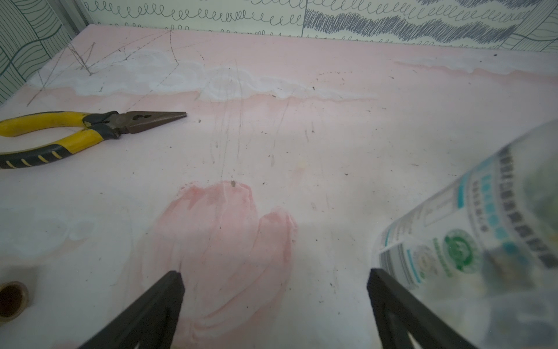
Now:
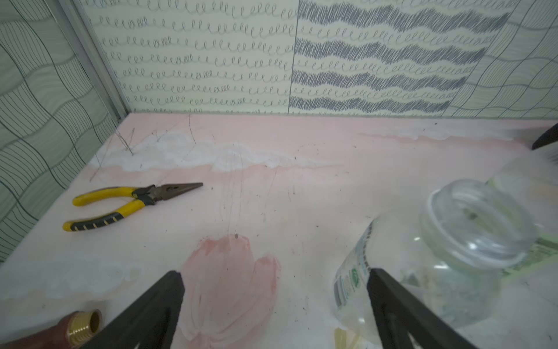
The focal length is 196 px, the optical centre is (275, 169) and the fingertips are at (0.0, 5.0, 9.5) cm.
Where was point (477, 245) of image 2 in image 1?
out of view
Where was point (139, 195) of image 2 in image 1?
[94, 124]
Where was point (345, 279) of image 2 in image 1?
[416, 252]
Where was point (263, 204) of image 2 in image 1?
[271, 143]
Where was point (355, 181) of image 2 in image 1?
[395, 120]
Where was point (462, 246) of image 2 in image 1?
out of view
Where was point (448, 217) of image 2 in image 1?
out of view
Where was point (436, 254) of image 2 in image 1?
out of view
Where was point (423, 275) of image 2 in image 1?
out of view
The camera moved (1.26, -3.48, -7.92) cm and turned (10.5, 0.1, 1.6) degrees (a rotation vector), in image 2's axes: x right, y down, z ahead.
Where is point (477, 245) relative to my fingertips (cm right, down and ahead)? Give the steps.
Same point in image 1: out of view, so can't triangulate
Depth ≈ 9.1 cm
Right of the camera ≈ 9.4 cm
Down from the camera ≈ 3.3 cm
From the fingertips = (right, down, depth) − fingertips = (9.4, 3.3, 9.1) − (0.0, 5.0, 9.5) = (9.4, -1.7, -0.4) cm
Would the fingertips close on that exact spot? no
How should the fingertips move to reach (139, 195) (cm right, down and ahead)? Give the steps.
Same point in image 1: (94, 124)
Lens distortion: small
Without the rotation = (94, 124) rotated by (-10.5, -0.1, -1.6) degrees = (97, 166)
Disparity in x = 97 − 139 = -42 px
Pixels from centre = 97 − 275 = -178 px
Depth = (focal length × move right − pixels from centre × move ahead) ÷ disparity = (196 × 1.26 − (-178) × (-7.92)) ÷ (-42) = (246.96 − 1409.76) ÷ (-42) = -1162.8 ÷ (-42) = 27.7 cm
Right of the camera ≈ -19.2 cm
Down from the camera ≈ 3.5 cm
From the fingertips = (right, down, depth) − fingertips = (-19.2, 3.5, 27.7) − (0.0, 5.0, 9.5) = (-19.2, -1.5, 18.2) cm
Would the fingertips close on that exact spot? no
